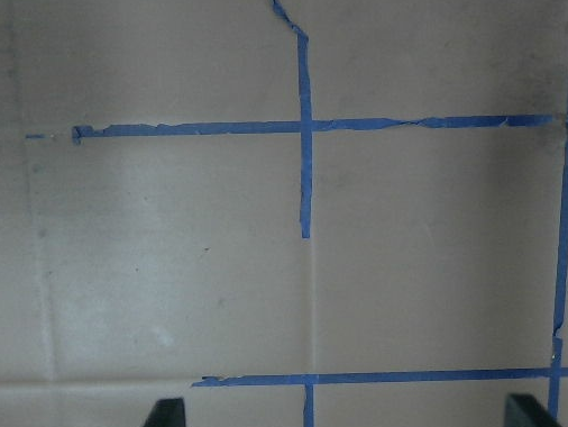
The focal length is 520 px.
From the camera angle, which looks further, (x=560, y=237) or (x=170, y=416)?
(x=560, y=237)

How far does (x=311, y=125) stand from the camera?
460 mm

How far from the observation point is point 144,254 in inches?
19.04

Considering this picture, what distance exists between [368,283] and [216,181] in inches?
6.65

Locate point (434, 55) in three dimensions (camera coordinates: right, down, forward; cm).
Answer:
(13.2, -13.8, 44.7)

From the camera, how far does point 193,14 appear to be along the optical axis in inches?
17.71

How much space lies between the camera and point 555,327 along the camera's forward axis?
481 mm

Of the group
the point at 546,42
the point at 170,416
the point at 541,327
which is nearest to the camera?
the point at 170,416

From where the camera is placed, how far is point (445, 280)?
0.477 meters

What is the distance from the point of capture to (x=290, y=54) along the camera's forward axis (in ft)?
1.483

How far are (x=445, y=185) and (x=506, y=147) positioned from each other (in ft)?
0.210

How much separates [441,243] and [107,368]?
33.7 cm

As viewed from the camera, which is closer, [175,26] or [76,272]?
[175,26]

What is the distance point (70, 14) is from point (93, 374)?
1.079 feet

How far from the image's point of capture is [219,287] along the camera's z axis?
48.6cm

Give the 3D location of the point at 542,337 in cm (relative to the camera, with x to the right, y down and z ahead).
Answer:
(24.6, 11.8, 48.2)

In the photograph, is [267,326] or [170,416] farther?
[267,326]

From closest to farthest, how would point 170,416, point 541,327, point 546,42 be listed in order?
point 170,416, point 546,42, point 541,327

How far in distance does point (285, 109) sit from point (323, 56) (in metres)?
0.056

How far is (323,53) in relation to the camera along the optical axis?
45.1 cm

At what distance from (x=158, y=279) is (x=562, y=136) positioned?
38.9 centimetres

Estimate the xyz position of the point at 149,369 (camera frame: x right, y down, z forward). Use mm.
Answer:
(-128, 148, 501)

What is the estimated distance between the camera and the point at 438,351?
0.488m
